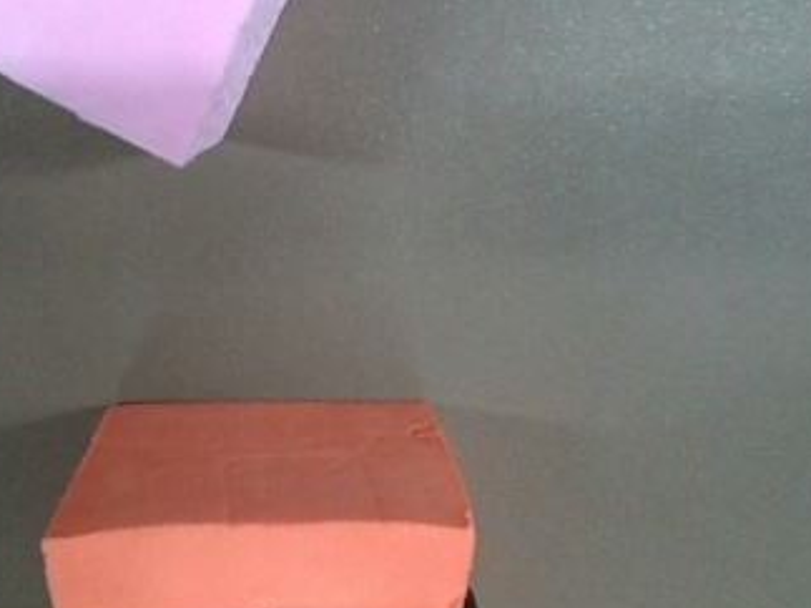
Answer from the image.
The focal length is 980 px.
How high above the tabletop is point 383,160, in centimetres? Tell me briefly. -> It's 0.0 cm up.
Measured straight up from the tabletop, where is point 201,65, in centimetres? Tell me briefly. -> It's 6.1 cm up.
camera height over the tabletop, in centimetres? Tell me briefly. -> It's 18.3 cm up.
